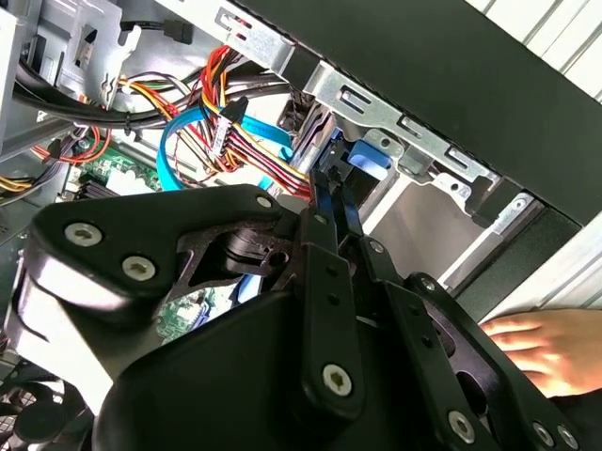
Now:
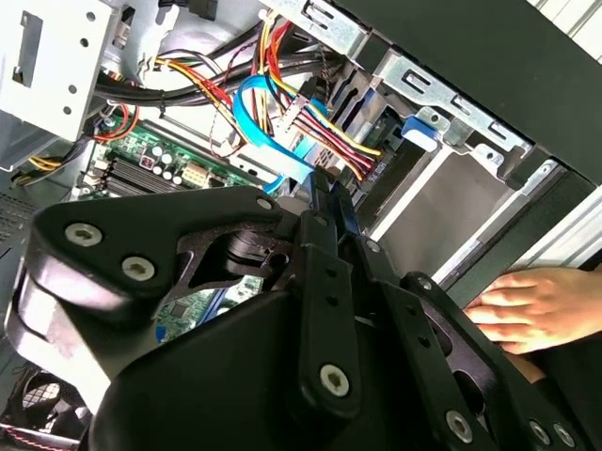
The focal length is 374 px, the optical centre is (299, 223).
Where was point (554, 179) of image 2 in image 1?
[530, 217]
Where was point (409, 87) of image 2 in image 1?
[346, 106]
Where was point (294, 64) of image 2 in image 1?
[259, 86]
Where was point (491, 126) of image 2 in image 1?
[448, 152]
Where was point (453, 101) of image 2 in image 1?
[400, 122]
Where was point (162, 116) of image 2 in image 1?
[137, 139]
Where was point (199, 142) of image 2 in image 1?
[176, 167]
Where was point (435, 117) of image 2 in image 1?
[387, 142]
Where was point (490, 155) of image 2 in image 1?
[455, 186]
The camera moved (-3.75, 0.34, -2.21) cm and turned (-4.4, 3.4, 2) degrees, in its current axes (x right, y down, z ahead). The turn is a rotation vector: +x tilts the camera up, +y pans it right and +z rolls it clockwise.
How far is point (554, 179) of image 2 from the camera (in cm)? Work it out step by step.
In image 1: (530, 217)
Lens distortion: small
Without the rotation = (530, 217) rotated by (4.4, -3.4, -2) degrees = (501, 181)
Parallax in x = 501 - 554 = -53 px
Pixels from centre = 501 - 299 = 202 px
Depth = (focal length * move right - pixels from centre * move ahead) / parallax = (374 * (-3.75) - 202 * (-2.21)) / (-53) = (-1402.5 - (-446.42)) / (-53) = -956.08 / (-53) = 18.0 cm
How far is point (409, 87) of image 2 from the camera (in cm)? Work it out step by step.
In image 1: (346, 106)
Lens distortion: small
Without the rotation = (346, 106) rotated by (4.4, -3.4, -2) degrees = (320, 73)
Parallax in x = 320 - 409 = -89 px
Pixels from centre = 320 - 299 = 21 px
Depth = (focal length * move right - pixels from centre * move ahead) / parallax = (374 * (-3.75) - 21 * (-2.21)) / (-89) = (-1402.5 - (-46.41)) / (-89) = -1356.09 / (-89) = 15.2 cm
